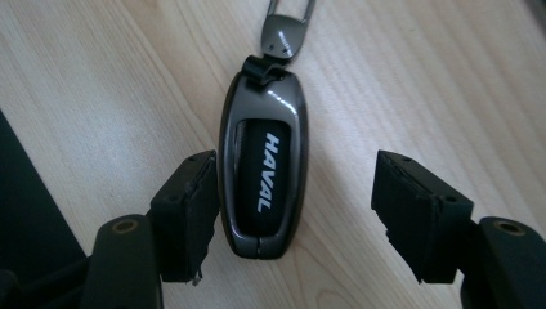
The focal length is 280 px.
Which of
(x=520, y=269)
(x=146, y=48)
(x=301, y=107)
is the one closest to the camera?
(x=520, y=269)

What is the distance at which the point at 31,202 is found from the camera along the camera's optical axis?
14.9 cm

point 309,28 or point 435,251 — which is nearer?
point 435,251

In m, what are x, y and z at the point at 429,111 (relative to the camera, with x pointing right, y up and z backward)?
(0.079, 0.022, -0.141)

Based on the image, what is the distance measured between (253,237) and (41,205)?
11.7 cm

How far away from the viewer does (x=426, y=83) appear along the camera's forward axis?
14.1 centimetres

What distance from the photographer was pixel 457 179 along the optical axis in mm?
141

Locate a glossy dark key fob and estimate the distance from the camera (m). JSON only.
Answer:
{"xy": [263, 174], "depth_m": 0.128}

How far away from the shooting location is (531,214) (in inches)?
5.53

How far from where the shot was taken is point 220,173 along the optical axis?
0.421 feet

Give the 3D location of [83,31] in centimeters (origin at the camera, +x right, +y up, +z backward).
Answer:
(-10.0, 6.5, -14.6)

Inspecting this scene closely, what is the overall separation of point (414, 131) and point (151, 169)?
5.38 inches

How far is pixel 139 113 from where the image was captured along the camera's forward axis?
146mm

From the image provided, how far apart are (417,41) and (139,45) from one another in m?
0.143

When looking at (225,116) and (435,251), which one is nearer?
(435,251)

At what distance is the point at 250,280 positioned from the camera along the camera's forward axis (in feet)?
0.478

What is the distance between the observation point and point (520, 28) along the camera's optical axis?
13.9cm

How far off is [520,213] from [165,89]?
0.630 ft
